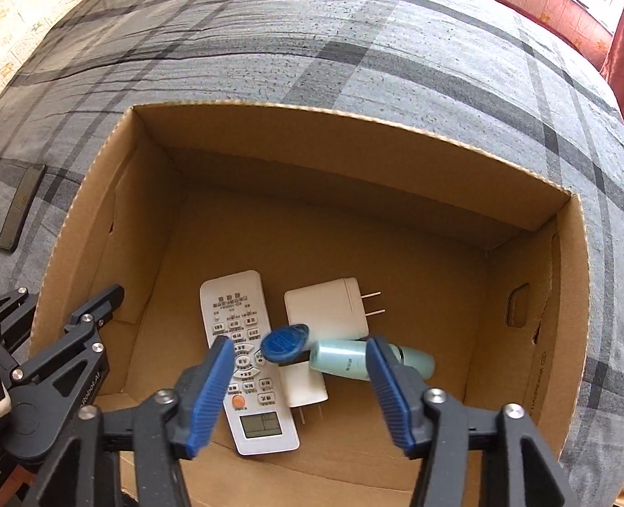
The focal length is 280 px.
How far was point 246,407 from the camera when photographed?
17.1cm

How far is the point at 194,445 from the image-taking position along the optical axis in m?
0.057

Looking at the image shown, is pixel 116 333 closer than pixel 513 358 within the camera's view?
No

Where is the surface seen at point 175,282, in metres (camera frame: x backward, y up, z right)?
(-0.220, -0.024, -0.116)

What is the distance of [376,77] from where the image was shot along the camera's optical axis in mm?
285

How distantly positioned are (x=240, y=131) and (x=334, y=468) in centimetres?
24.5

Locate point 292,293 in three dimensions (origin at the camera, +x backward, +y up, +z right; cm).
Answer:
(-18.7, -2.7, -1.3)

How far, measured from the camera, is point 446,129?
0.852ft

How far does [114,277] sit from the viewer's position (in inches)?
6.80

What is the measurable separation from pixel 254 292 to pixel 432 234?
148mm

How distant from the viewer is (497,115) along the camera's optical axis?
10.59 inches

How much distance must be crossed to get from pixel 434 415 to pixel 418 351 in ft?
0.391

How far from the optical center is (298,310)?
0.597 ft

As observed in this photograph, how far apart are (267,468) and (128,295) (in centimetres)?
17.5

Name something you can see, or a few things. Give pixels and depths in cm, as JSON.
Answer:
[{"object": "pale green bottle", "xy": [353, 359], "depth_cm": 16.1}, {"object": "cardboard box", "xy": [535, 336], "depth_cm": 12.4}, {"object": "remote", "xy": [244, 354], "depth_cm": 18.0}, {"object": "white charger", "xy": [329, 312], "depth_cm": 18.0}, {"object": "blue key tag", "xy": [283, 342], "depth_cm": 16.5}]

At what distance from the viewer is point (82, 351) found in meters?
0.107

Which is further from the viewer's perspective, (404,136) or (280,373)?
(280,373)

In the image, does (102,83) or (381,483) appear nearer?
(381,483)
